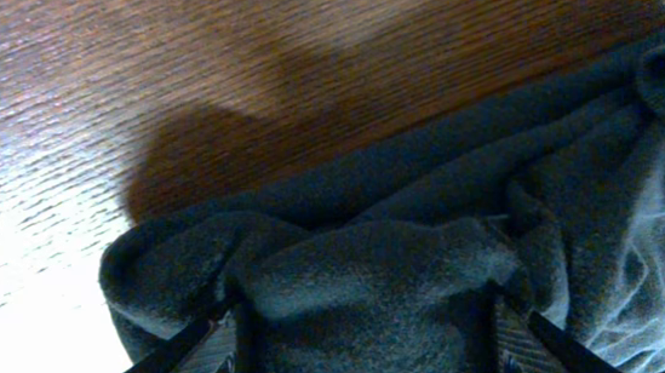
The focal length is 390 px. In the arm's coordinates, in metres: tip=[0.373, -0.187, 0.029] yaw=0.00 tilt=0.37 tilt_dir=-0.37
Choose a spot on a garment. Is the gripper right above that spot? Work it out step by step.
Garment: pixel (372, 282)
Going straight down, the gripper lands at: (370, 313)
Offset right in the image ≈ -0.002 m
Offset up in the image ≈ 0.016 m
Image right, in the arm's axes = (cos(yaw), sin(yaw)) = (cos(0.00), sin(0.00)) = (1.000, 0.000)
Image up, in the arm's axes = (-sin(yaw), cos(yaw)) = (0.000, 1.000)
Move = offset right × image right + offset up × image up = -0.002 × (1.000, 0.000) + 0.016 × (0.000, 1.000) = (-0.002, 0.016) m
New position = tip + move = (0.373, -0.187) + (-0.002, 0.016) = (0.371, -0.171) m
Distance to move = √((-0.002)² + 0.016²) = 0.016 m
Lined up (within 0.02 m)? 0.016 < 0.02, so yes
